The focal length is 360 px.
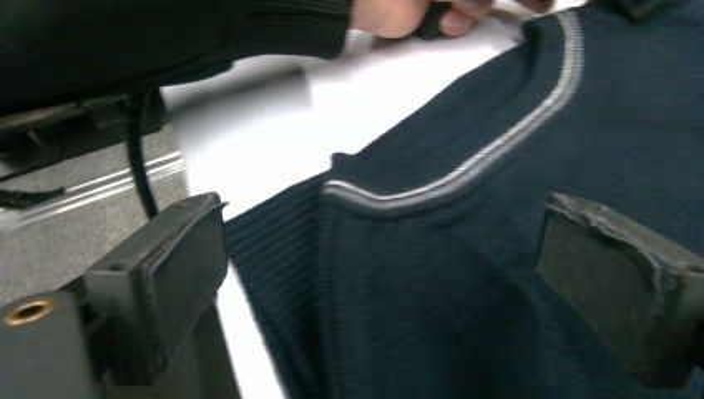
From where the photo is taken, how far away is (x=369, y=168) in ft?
0.52

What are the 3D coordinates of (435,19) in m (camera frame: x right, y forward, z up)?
(0.052, 0.223, 0.111)

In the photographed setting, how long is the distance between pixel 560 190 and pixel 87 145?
1.38m

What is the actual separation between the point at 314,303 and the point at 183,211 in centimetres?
6.4

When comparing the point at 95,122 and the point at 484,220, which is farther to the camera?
the point at 95,122

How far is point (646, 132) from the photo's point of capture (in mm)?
167

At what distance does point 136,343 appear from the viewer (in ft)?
0.20

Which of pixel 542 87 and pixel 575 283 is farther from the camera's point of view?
pixel 542 87

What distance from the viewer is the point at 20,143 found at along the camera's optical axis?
108.9 cm

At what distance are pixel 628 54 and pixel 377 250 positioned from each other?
0.623 ft

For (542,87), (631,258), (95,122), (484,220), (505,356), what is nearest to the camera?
(631,258)

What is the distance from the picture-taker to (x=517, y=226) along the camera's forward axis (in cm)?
14.0

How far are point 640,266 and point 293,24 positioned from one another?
0.17 m

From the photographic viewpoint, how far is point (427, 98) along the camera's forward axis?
20.7 centimetres

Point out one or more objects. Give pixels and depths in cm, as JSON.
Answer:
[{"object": "garment", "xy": [465, 275], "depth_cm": 13.0}]

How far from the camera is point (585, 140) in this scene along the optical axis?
16.4 centimetres

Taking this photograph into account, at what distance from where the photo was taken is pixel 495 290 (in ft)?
0.41

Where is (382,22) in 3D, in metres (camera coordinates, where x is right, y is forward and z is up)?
(0.018, 0.208, 0.102)
